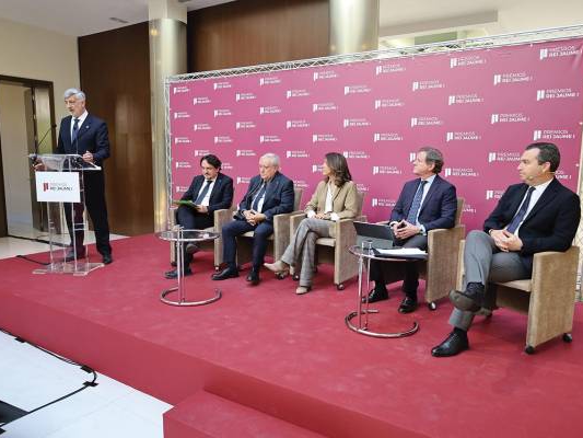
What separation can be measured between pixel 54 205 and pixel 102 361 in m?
2.00

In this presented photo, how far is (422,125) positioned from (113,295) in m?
2.92

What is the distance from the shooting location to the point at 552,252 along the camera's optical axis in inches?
95.1

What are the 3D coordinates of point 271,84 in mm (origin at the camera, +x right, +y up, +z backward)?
(-214, 1452, -4881)

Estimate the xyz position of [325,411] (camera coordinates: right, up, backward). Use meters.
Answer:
(0.14, -0.79, -1.86)

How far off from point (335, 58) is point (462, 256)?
2628 mm

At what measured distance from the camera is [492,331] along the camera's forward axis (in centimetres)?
271

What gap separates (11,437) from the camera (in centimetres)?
205

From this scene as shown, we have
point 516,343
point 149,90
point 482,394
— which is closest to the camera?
point 482,394

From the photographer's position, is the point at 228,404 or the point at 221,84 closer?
the point at 228,404

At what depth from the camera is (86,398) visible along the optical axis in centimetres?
238

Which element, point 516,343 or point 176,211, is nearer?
point 516,343

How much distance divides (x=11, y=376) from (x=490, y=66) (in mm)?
4003

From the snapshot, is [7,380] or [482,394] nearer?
[482,394]

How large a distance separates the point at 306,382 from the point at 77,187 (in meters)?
2.80

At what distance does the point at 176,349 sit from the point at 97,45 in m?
6.27

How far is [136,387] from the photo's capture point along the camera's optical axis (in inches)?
99.0

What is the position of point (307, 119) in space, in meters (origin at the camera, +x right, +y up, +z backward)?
(0.17, 1.03, -4.67)

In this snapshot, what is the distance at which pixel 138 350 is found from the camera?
2.51m

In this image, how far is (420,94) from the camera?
13.0ft

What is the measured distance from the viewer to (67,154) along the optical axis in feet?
12.5

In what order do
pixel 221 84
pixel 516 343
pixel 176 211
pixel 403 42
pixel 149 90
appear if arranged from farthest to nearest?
pixel 403 42 → pixel 149 90 → pixel 221 84 → pixel 176 211 → pixel 516 343

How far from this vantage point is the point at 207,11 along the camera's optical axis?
238 inches
